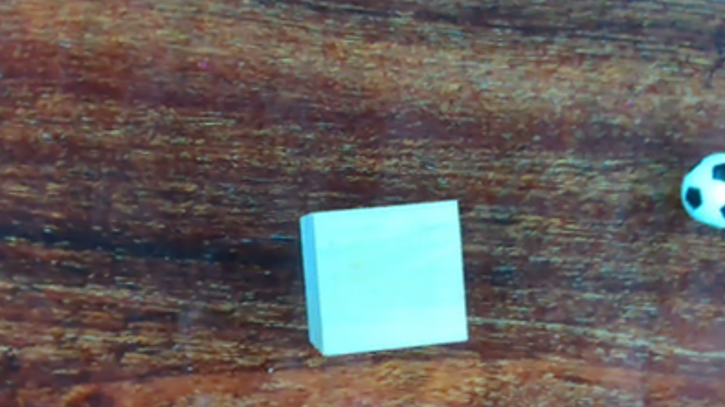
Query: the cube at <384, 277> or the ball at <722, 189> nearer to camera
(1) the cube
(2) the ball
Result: (1) the cube
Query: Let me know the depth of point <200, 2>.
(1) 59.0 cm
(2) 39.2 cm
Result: (2) 39.2 cm
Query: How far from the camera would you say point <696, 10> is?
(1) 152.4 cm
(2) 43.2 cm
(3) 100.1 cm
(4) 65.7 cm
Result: (2) 43.2 cm
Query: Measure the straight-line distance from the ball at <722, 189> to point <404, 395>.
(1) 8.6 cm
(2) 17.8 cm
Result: (2) 17.8 cm
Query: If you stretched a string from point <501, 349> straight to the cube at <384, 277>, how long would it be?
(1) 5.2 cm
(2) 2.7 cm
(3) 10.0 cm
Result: (3) 10.0 cm
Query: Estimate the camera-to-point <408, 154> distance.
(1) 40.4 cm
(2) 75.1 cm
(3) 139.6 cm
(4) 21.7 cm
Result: (1) 40.4 cm
